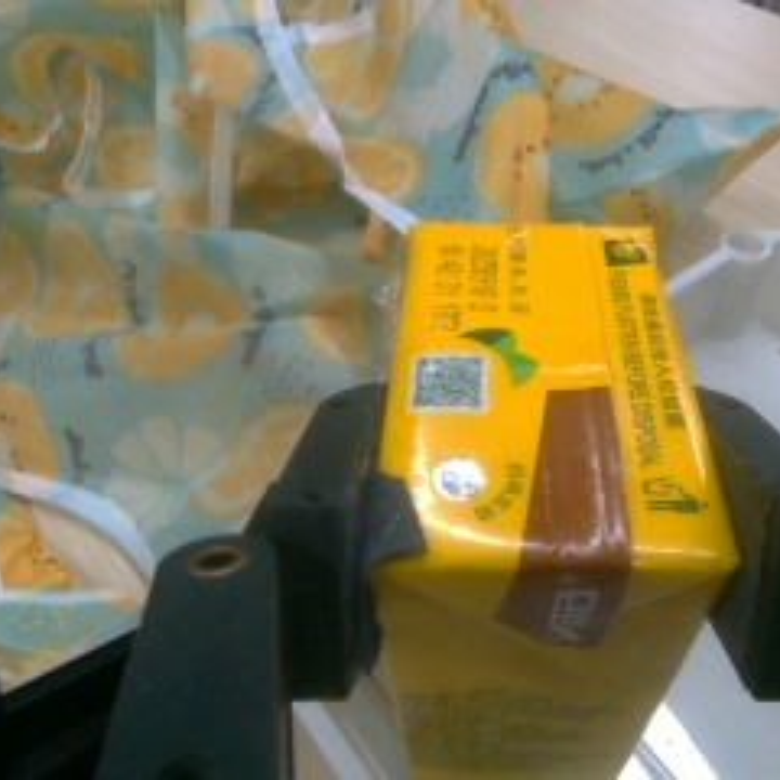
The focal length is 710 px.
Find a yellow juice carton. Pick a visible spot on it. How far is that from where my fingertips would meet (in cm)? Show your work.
Where the fingertips would meet: at (516, 431), depth: about 11.2 cm
Yellow juice carton: at (544, 446), depth: about 7.9 cm
Forward = object depth - fingertip depth = 7.9 - 11.2 = -3.3 cm
Right of the fingertips: about 0.1 cm
Down from the fingertips: about 0.0 cm
Straight-line distance = sqrt(forward^2 + right^2 + down^2) = sqrt((-3.3)^2 + 0.1^2 + 0.0^2) = 3.3 cm
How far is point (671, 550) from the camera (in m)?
0.072
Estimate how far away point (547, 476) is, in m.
0.077
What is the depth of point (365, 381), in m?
0.191
